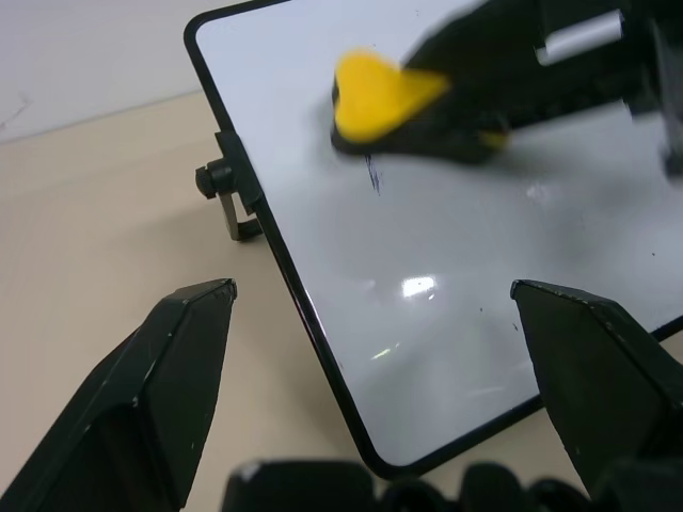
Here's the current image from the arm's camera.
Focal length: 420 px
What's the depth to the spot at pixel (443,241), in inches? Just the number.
6.3

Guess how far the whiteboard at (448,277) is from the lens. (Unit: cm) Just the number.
15.7

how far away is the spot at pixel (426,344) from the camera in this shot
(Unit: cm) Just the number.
14.8

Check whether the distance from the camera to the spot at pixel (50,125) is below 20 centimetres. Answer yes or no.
no

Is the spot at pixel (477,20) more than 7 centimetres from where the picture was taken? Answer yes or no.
yes

